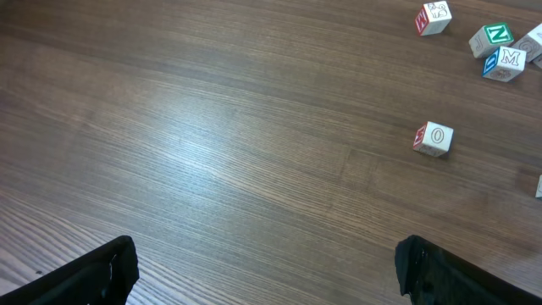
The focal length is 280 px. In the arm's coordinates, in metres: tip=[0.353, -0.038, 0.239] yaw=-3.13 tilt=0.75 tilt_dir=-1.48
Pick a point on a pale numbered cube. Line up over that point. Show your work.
Pale numbered cube: pixel (505, 62)
Going straight down, the gripper lands at: (286, 240)
Gap right in the picture ~ 0.287 m
Gap up in the picture ~ 0.223 m
Picture right, in the arm's axes = (cos(yaw), sin(yaw)) = (cos(-3.13), sin(-3.13)) = (-1.000, -0.012)
Picture up, in the arm's axes = (-sin(yaw), cos(yaw)) = (0.012, -1.000)
Move = gap right * picture right + gap up * picture up = 0.287 * (-1.000, -0.012) + 0.223 * (0.012, -1.000) = (-0.284, -0.226) m
New position = tip + move = (0.353, -0.038) + (-0.284, -0.226) = (0.069, -0.264) m
Length of the move = sqrt((-0.284)**2 + (-0.226)**2) = 0.363 m
Already lined up (within 0.02 m)? 0.363 >= 0.02, so no
